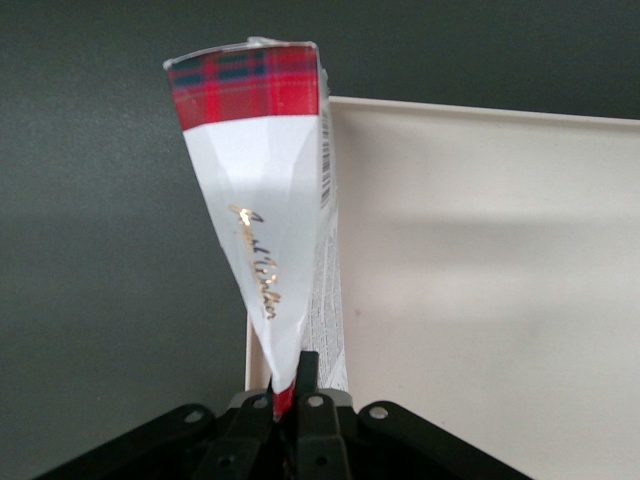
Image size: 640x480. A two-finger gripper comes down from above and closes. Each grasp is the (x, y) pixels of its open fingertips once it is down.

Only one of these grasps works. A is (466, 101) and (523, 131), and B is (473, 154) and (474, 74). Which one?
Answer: B

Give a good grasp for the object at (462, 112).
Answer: [[472, 137], [477, 91]]

